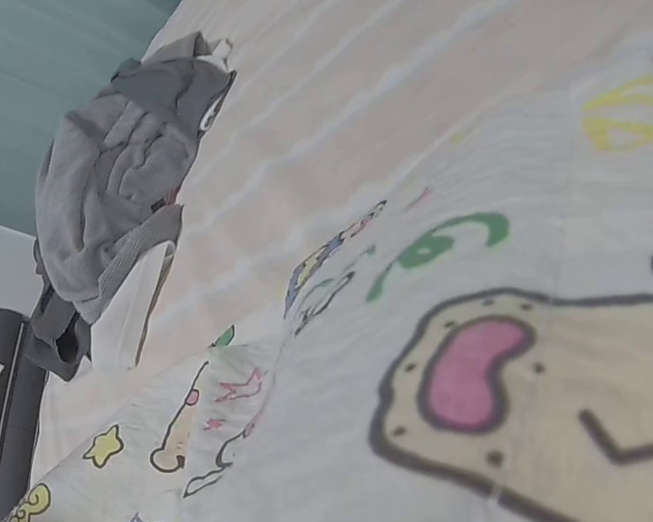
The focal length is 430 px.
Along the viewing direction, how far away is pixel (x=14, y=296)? 191.6 centimeters.
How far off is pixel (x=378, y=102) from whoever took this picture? 26.0 centimeters.
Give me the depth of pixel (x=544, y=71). 17.9 centimeters.
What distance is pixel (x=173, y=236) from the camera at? 42.5 centimeters.
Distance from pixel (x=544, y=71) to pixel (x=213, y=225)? 27.6 centimeters.
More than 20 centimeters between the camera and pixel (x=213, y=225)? Yes.
